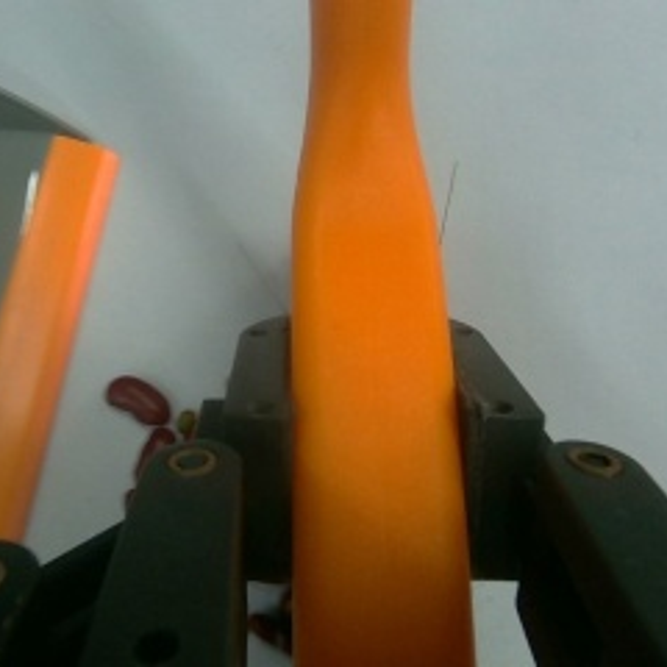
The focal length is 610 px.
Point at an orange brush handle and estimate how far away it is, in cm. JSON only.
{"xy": [382, 565], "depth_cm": 7.3}
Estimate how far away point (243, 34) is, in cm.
17.7
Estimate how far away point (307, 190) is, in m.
0.095
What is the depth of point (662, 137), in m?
0.178
